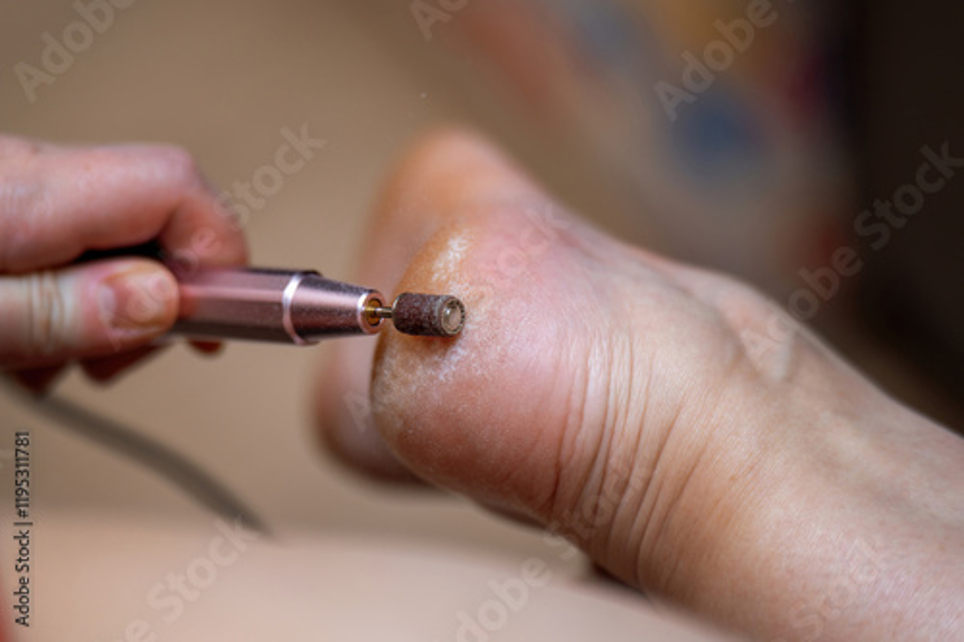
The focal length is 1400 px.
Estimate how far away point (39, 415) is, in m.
0.385
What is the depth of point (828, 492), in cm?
27.1
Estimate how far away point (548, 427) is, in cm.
26.8
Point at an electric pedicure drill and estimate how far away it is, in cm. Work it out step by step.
Location: (292, 303)
Edge pixels: (80, 261), (461, 322)
Span in pixels = √((461 - 80)² + (322 - 261)²) = 386 px
Physical span ≈ 7.5 cm
Distance = focal length × physical span / span in pixels = 1400 × 7.5 / 386 = 27.2 cm
